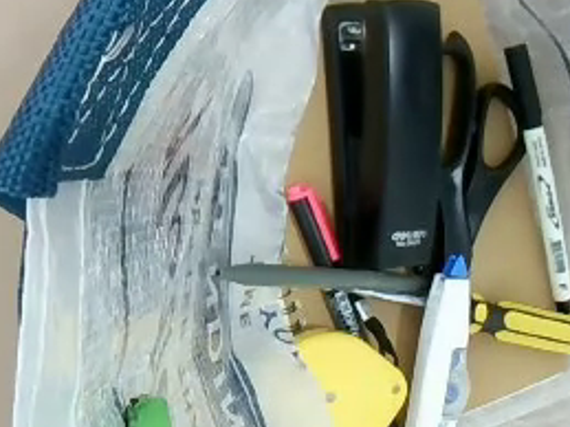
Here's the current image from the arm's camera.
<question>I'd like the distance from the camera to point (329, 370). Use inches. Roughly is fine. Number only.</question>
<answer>13</answer>
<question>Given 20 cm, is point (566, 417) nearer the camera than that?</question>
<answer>no</answer>
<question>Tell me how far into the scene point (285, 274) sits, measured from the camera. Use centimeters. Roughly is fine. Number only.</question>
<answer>30</answer>
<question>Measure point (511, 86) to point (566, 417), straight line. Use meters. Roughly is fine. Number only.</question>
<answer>0.16</answer>
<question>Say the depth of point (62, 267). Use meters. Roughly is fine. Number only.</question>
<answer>0.10</answer>
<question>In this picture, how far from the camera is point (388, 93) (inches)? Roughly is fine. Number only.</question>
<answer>12</answer>
